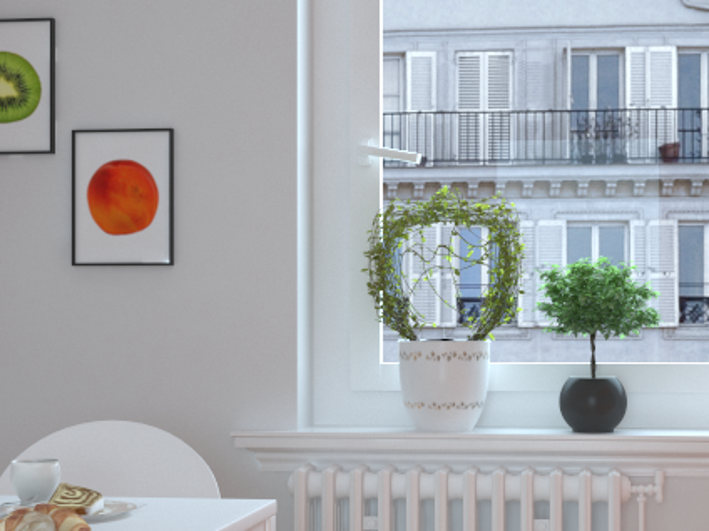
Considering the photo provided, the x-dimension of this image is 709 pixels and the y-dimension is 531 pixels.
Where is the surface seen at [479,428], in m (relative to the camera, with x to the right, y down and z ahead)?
(0.30, 0.39, 3.49)

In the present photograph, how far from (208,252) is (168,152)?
25cm

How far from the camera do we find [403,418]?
359 cm

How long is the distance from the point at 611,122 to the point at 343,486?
3.51 ft

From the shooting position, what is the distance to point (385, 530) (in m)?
3.27

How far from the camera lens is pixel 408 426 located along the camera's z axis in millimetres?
3552

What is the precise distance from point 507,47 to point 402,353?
79 cm

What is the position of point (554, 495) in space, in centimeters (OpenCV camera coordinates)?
(44, 50, 320)

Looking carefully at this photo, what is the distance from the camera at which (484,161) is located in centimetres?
357

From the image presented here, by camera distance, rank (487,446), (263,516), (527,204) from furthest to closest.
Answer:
(527,204), (487,446), (263,516)

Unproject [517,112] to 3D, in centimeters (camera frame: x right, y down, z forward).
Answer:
(39, -37, 356)

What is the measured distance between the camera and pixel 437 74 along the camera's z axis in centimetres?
360

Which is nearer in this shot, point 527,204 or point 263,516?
point 263,516

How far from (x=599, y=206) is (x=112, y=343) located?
1200 mm

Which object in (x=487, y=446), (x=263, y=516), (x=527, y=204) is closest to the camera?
(x=263, y=516)

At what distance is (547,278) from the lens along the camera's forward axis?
3.40 metres

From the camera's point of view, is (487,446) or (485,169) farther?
(485,169)

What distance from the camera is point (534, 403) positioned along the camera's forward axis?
11.6 feet

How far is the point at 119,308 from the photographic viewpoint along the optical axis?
3.54m

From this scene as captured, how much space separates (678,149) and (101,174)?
1366 millimetres

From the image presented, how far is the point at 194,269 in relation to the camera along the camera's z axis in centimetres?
351

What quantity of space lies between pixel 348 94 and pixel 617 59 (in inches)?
25.9
